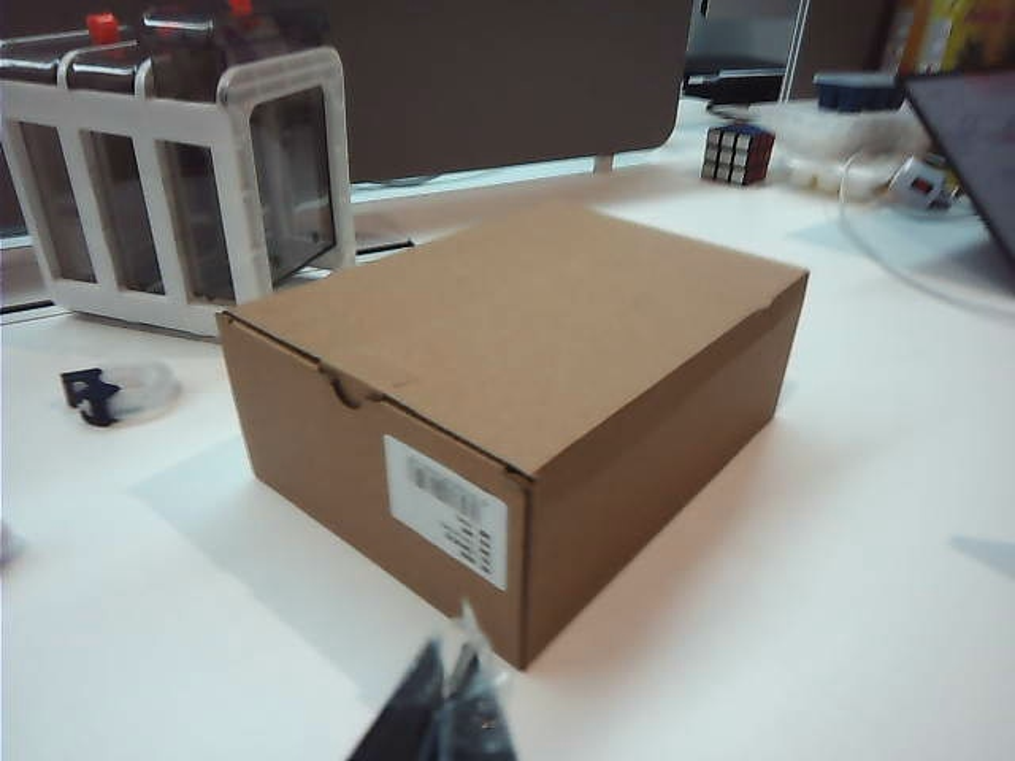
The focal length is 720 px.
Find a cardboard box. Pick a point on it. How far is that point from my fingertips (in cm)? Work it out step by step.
Where the fingertips would meet: pixel (450, 670), depth ≈ 9.5 cm
Cardboard box: pixel (495, 403), depth ≈ 25.8 cm
Forward = object depth - fingertip depth = 25.8 - 9.5 = 16.3 cm
Right of the fingertips ≈ 0.0 cm
Down from the fingertips ≈ -3.0 cm
Distance = √(forward² + right² + down²) = √(16.3² + 0.0² + (-3.0)²) = 16.6 cm
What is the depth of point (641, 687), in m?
0.26
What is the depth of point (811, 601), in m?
0.30
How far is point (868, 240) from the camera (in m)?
0.72
